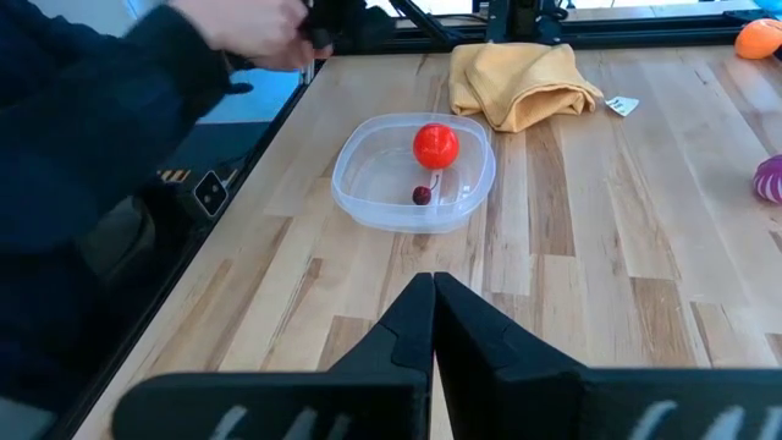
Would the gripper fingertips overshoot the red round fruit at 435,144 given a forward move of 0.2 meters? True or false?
false
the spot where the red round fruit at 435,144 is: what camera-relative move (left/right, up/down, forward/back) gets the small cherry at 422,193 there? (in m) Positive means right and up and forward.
[+0.016, +0.057, +0.007]
